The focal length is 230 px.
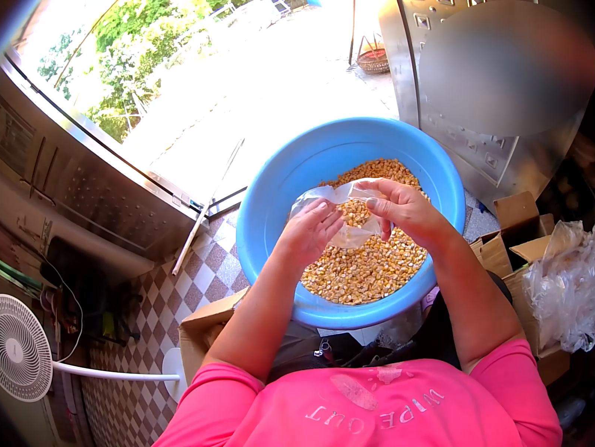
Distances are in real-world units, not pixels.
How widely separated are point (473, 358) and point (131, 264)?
1.874m

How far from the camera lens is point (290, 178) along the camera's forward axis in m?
0.575

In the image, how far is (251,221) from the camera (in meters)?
0.501

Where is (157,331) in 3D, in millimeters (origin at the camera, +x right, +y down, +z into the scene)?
(-906, 684, 1144)

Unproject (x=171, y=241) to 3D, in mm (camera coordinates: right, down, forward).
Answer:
(-852, 117, 1368)

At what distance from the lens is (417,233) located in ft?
0.857

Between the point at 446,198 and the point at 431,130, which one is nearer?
the point at 446,198

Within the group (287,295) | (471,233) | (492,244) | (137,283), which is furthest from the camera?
(137,283)

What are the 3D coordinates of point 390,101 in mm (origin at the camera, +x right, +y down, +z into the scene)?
(673, -900, 1407)

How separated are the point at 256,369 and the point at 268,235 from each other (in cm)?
30.7

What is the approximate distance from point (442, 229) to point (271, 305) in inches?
10.23

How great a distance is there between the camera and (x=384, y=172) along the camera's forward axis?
52.7cm

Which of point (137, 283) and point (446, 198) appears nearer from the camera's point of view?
point (446, 198)

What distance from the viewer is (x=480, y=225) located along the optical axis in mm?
682

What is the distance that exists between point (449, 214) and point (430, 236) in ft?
0.449

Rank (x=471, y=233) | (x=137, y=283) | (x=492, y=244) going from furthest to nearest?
(x=137, y=283), (x=471, y=233), (x=492, y=244)

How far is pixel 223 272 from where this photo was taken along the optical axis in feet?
3.671

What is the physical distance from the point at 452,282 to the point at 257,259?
0.356 meters

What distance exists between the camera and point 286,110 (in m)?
1.971

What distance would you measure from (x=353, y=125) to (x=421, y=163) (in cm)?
17.7

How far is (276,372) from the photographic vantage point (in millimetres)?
317

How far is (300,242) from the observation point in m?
0.362
